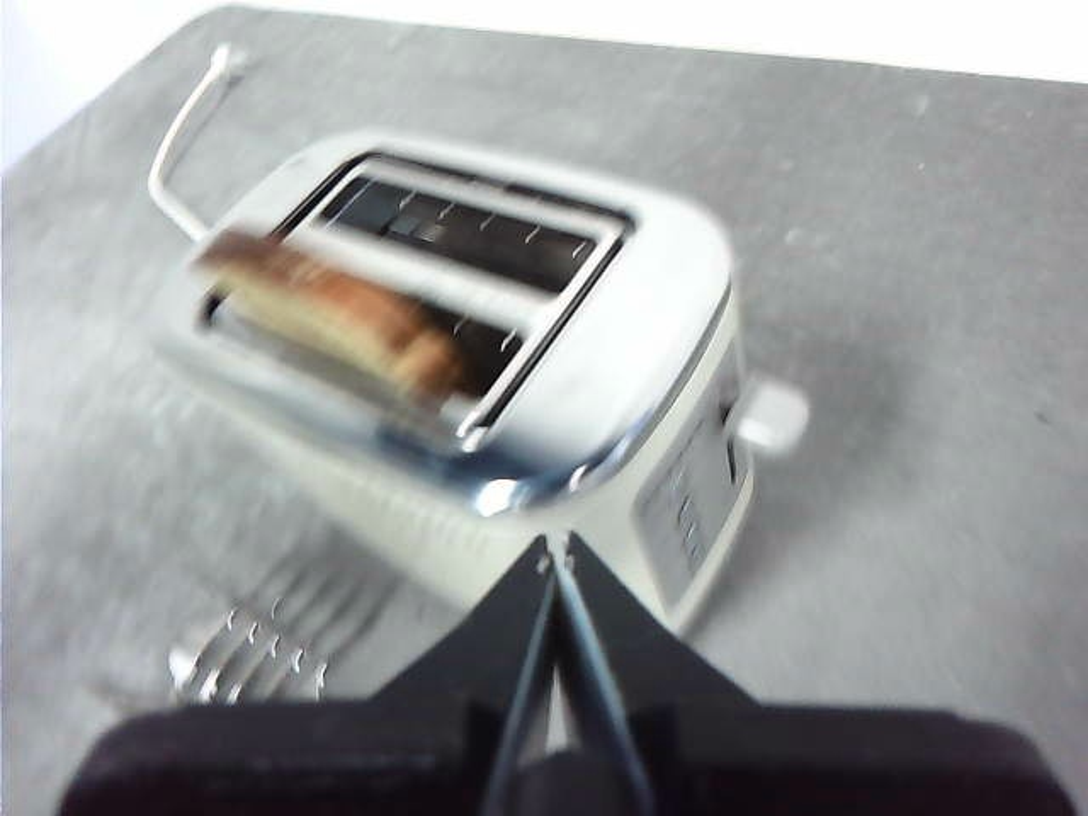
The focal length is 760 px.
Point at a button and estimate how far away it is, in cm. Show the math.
Position in the image: (767, 413)
Endpoints: (759, 453), (785, 383)
Size in the image = √((785 − 759)² + (453 − 383)²) = 75 px
Actual size ≈ 2.9 cm
Distance from the camera = focal length × actual size ÷ size in the image = 760 × 2.9 ÷ 75 = 29.4 cm
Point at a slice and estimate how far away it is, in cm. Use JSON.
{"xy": [342, 323], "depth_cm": 26.9}
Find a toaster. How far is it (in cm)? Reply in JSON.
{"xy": [510, 366], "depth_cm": 26.9}
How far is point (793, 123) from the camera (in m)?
0.585
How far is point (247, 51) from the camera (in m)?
0.870
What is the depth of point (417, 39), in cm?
79.7
